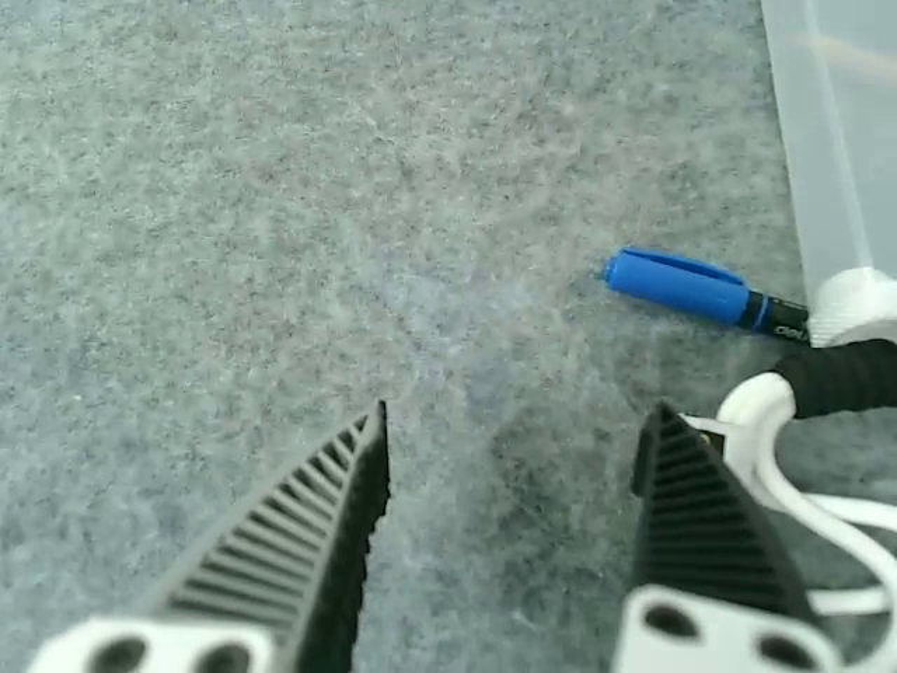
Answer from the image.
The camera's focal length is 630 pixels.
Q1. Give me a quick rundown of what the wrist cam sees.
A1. The two ribbed gripper fingers are open at the bottom of the view, with nothing held between them. A few objects sit on the right side of a felt-like surface, including a capped marker, a translucent plastic item and some white cable-like loops. The left side of the surface is clear.

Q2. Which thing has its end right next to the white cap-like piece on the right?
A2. The blue and black marker is right next to it.

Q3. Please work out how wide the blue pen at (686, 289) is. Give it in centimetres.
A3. Approximately 1.5 centimetres

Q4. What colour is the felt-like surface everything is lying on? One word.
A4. Grey

